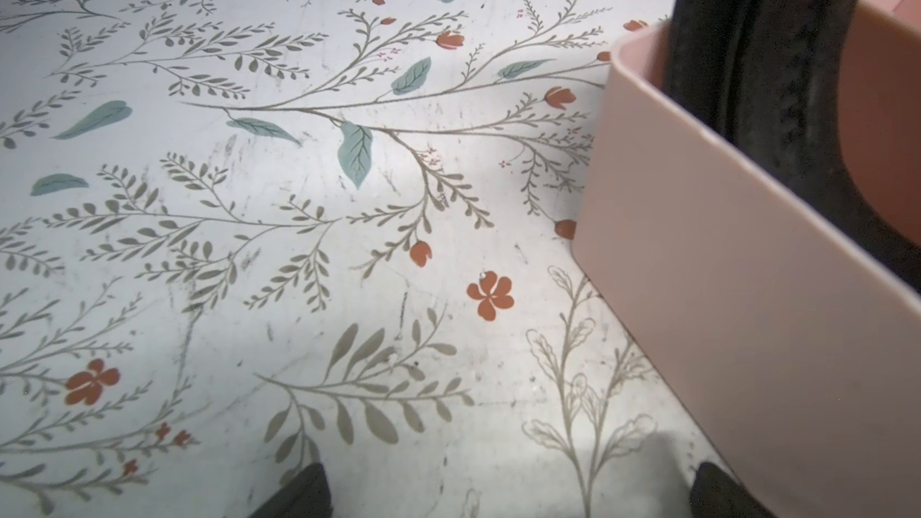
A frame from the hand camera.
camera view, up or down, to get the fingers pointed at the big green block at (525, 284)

not in frame

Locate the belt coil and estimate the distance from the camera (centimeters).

(752, 57), 8 cm

